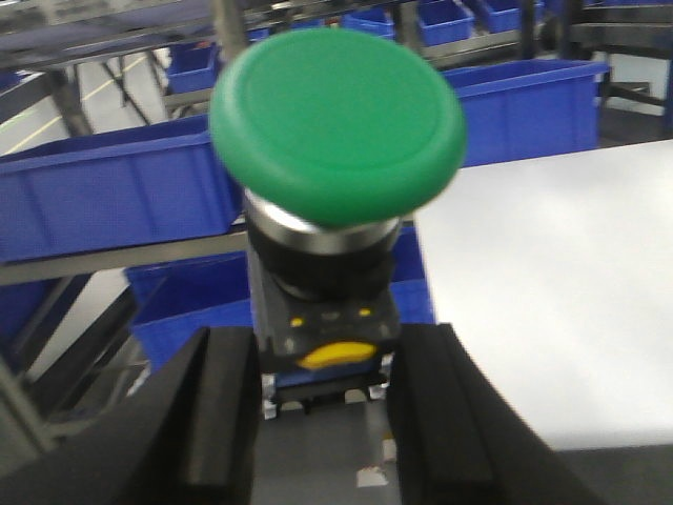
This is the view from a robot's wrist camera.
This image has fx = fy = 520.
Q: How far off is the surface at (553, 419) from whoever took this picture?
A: About 40.0 centimeters.
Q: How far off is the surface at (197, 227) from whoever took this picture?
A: About 89.0 centimeters.
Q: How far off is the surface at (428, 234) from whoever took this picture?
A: About 70.2 centimeters.
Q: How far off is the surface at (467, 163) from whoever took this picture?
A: About 86.9 centimeters.
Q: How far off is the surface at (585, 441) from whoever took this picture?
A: About 37.7 centimeters.
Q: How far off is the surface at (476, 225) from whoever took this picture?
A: About 69.6 centimeters.
